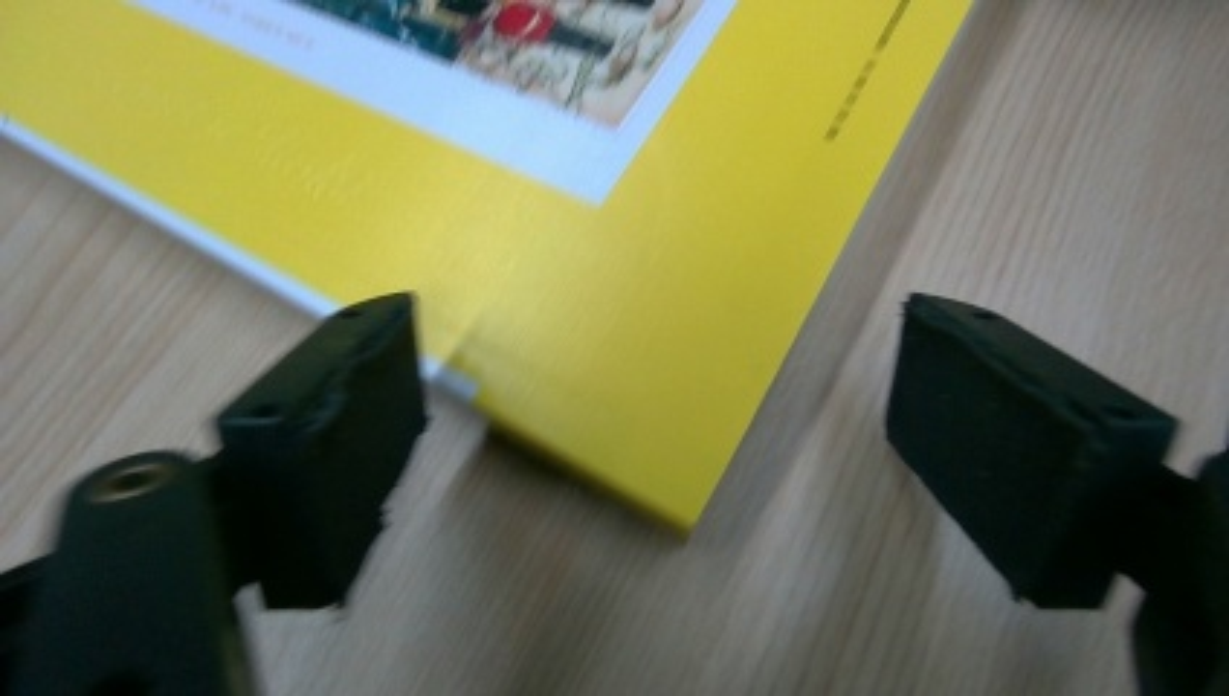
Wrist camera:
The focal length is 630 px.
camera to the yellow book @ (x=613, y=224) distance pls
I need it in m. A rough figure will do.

about 0.12 meters

